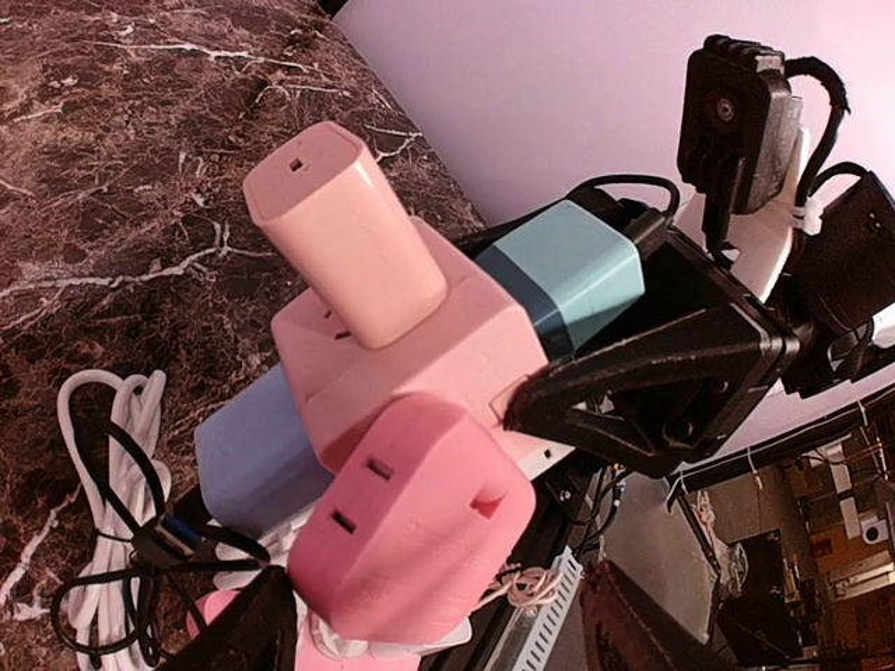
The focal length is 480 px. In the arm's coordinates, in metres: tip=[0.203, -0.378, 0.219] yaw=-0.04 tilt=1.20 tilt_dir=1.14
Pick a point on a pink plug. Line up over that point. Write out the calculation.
Pink plug: pixel (396, 555)
Where the gripper would land: (424, 593)
Offset right in the image ≈ -0.012 m
Offset up in the image ≈ 0.008 m
Image right, in the arm's axes = (cos(yaw), sin(yaw)) = (cos(-0.04), sin(-0.04)) = (0.999, -0.040)
Image up, in the arm's axes = (-sin(yaw), cos(yaw)) = (0.040, 0.999)
Move = offset right × image right + offset up × image up = -0.012 × (0.999, -0.040) + 0.008 × (0.040, 0.999) = (-0.012, 0.008) m
New position = tip + move = (0.203, -0.378) + (-0.012, 0.008) = (0.191, -0.370) m
Distance to move = √((-0.012)² + 0.008²) = 0.014 m
Lined up already (within 0.02 m)? 0.014 < 0.02, so yes
